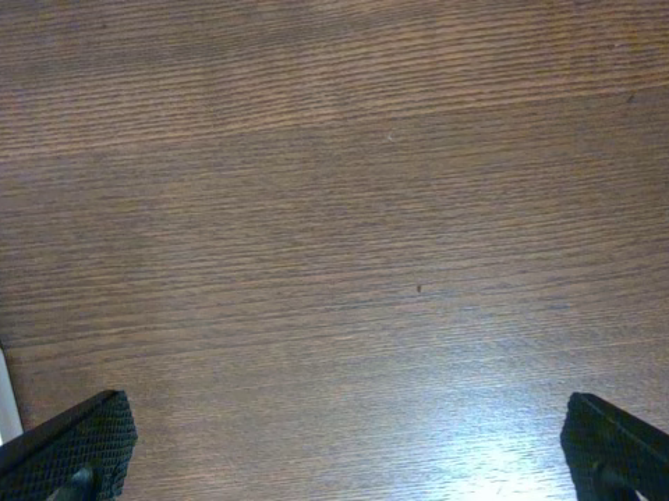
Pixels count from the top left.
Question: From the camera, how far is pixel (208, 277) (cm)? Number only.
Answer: 22.4

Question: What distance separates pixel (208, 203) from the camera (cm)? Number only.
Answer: 22.1

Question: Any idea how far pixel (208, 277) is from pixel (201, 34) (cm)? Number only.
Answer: 11.6

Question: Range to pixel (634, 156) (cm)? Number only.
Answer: 22.0

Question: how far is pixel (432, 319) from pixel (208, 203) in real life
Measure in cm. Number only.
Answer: 12.5

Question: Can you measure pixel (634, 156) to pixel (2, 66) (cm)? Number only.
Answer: 30.8

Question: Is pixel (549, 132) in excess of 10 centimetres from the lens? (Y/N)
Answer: Y

